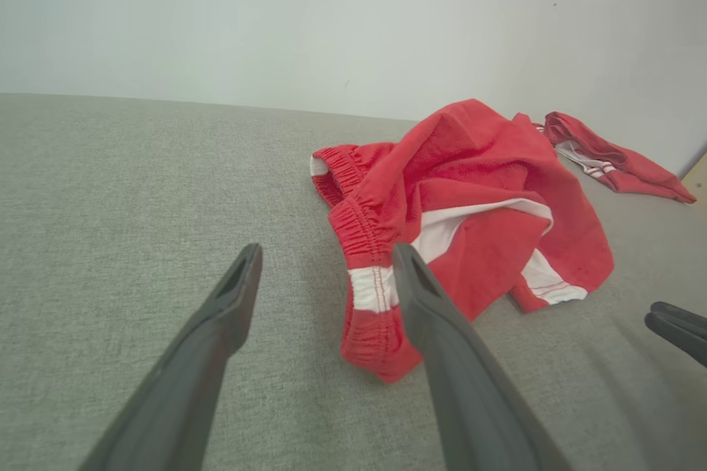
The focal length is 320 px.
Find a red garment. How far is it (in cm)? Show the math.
Pixel: (603, 158)
Endpoints: (544, 127), (677, 200)
Apparent size = √((677 - 544)² + (200 - 127)²) = 152 px
True size ≈ 20.7 cm
Depth = focal length · true size / apparent size = 320 · 20.7 / 152 = 43.6 cm
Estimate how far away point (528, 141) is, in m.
0.24
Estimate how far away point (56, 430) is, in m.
0.12
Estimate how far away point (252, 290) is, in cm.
9.4
